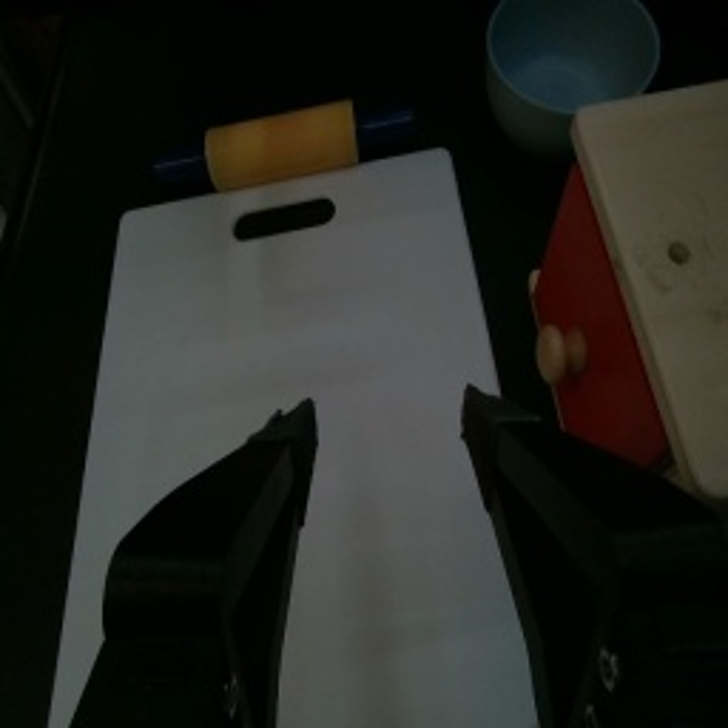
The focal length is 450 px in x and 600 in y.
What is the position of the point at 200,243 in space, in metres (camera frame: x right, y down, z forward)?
(-0.127, -0.070, 0.337)

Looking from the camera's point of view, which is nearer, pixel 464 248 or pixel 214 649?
pixel 214 649

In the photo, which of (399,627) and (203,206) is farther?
(203,206)

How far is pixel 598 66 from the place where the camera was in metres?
0.342

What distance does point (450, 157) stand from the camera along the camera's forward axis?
0.344 m

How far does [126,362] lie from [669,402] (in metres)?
0.313

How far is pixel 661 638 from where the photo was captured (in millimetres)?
68

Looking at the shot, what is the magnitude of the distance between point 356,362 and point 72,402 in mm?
196

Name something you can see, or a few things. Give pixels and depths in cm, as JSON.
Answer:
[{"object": "yellow rolling pin", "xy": [285, 143], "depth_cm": 32.3}]

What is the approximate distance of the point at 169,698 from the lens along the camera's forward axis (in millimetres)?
65

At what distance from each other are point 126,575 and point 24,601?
0.257 metres

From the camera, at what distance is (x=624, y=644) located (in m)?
0.070

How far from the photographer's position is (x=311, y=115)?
32.3 cm

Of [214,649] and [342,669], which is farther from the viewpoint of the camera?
[342,669]

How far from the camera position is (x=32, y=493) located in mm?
279

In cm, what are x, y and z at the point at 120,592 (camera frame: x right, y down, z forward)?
(-3.9, 2.7, 7.0)

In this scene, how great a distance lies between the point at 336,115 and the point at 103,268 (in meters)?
0.199

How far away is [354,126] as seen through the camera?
0.323 metres
